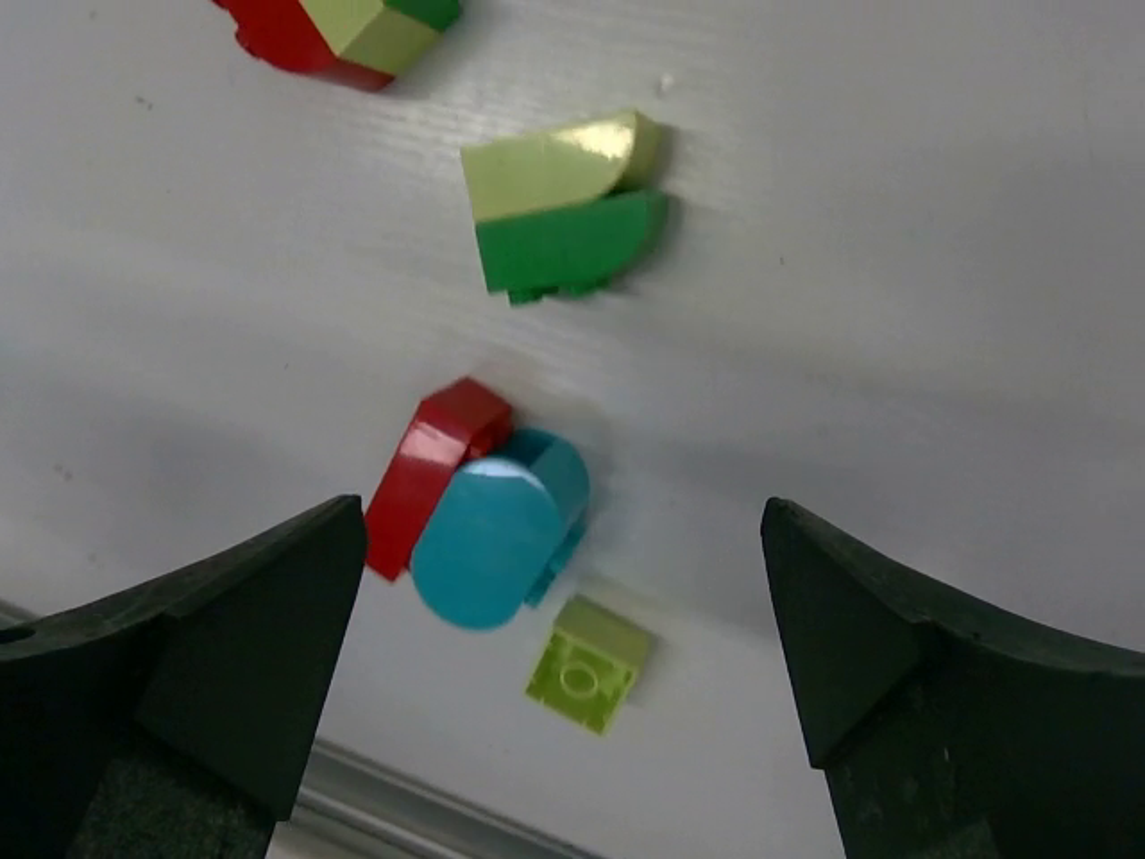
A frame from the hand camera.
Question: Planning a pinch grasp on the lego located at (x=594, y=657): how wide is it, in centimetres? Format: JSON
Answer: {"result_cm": 3.1}

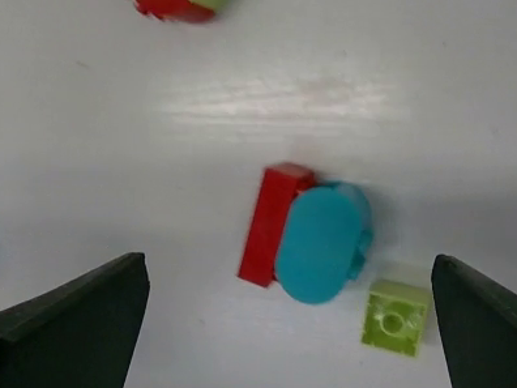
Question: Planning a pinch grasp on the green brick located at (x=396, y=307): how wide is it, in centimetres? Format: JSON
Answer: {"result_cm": 3.0}

